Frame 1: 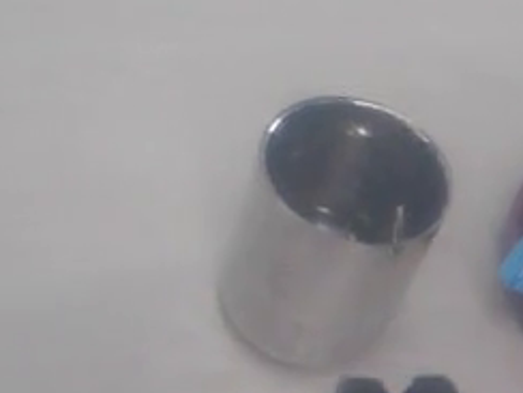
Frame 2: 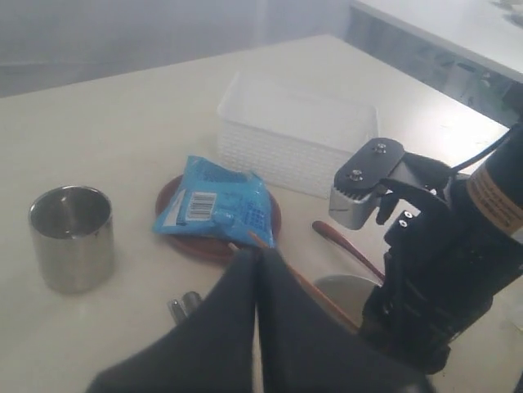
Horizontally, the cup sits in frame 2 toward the left.
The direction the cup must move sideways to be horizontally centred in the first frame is left.
